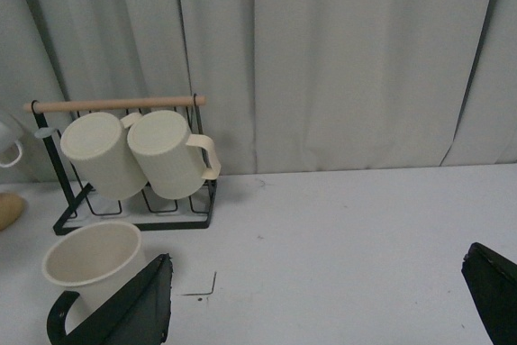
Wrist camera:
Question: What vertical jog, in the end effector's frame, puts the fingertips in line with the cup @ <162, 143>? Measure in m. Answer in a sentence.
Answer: The gripper's vertical error to the cup @ <162, 143>, expressed in its own frame, is 0.11 metres down.

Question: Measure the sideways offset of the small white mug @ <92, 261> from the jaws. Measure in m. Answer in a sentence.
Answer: Seen from the wrist camera, the small white mug @ <92, 261> is offset from the fingertips by 0.21 metres to the left.

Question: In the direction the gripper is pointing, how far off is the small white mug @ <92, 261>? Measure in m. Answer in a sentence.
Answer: Moving straight along its axis, the tool tip reaches the level of the small white mug @ <92, 261> after 0.22 metres.

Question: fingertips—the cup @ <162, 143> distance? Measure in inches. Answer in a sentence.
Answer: The gap from the gripper tips to the cup @ <162, 143> is around 14 inches.

